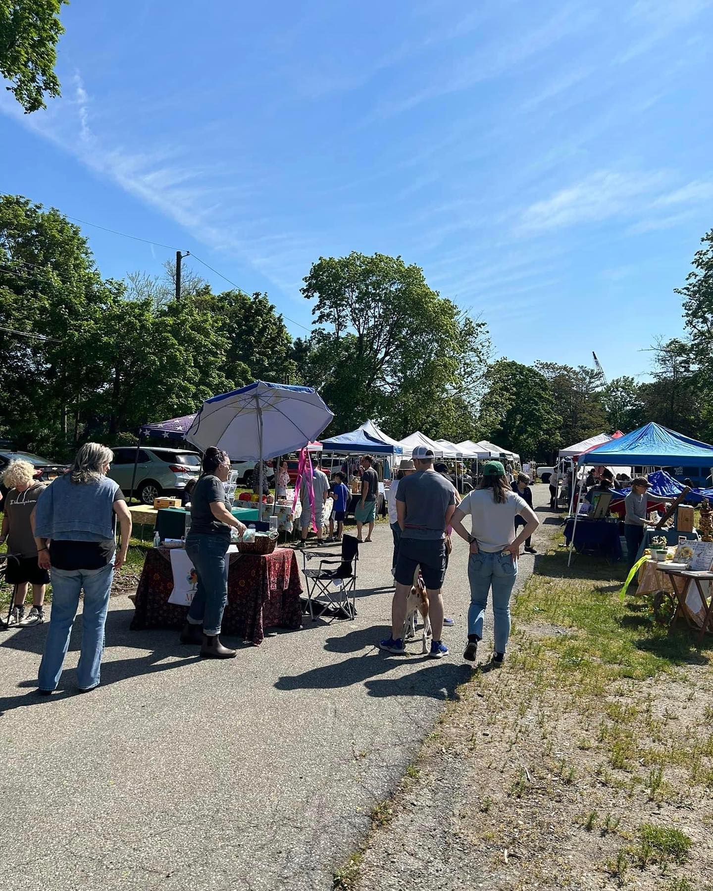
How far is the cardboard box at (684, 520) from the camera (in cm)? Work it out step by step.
Opposite edges: (684, 504), (684, 532)
Actual span ≈ 39.4 cm
Span in the image = 532 - 504 = 28 px
Focal length ≈ 650 px
Depth = focal length × actual span / span in the image = 650 × 39.4 / 28 = 914.6 cm
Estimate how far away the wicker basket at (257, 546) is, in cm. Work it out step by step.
Opposite edges: (237, 543), (275, 546)
Actual span ≈ 36.9 cm
Span in the image = √((275 - 237)² + (546 - 543)²) = 38 px
Depth = focal length × actual span / span in the image = 650 × 36.9 / 38 = 631.2 cm
